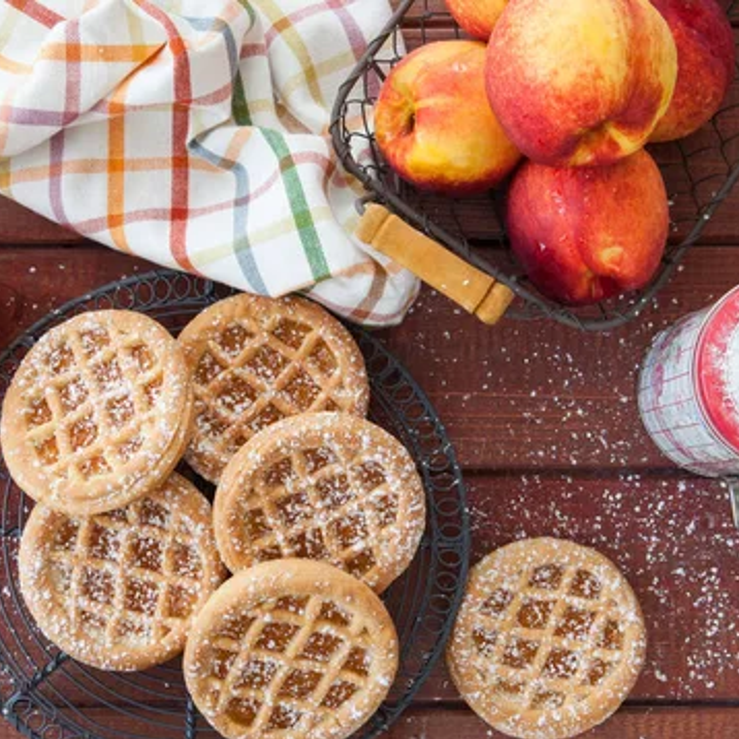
The width across the red and yellow nectarine near column 589, row 228 works out to 2 in.
From the look of it, the red and yellow nectarine near column 589, row 228 is 22 in from the camera.
